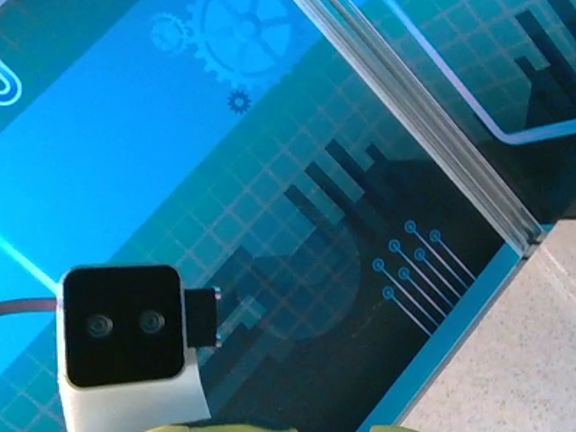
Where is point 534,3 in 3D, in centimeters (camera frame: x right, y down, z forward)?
(24.1, -20.7, 56.7)

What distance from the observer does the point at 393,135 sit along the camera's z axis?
0.81m

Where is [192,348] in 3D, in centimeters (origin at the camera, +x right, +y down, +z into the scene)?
(-3.5, 4.9, 20.6)

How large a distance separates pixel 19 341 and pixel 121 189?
21.7 centimetres

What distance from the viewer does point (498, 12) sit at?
606 millimetres

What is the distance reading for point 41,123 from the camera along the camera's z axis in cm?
66.3

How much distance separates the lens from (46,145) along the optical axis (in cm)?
66.5

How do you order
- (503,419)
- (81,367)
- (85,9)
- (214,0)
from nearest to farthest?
(81,367), (503,419), (85,9), (214,0)

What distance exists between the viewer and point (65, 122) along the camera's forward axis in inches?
26.50

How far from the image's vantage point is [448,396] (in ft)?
2.26

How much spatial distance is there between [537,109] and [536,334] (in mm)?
263

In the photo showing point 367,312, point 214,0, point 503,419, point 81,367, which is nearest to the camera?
point 81,367

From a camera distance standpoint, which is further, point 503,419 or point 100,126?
point 100,126

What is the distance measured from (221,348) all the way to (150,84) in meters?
0.35

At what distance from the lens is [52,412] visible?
0.66m

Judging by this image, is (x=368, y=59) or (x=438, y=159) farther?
(x=438, y=159)

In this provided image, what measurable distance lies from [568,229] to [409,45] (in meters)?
0.33

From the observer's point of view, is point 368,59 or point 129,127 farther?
point 368,59

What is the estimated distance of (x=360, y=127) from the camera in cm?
79.7

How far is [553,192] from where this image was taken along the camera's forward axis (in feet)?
2.51

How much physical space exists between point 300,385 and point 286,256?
17.8cm

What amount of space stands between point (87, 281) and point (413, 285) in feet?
2.24

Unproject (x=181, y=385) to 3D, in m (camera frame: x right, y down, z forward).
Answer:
(-0.038, 0.061, 0.199)
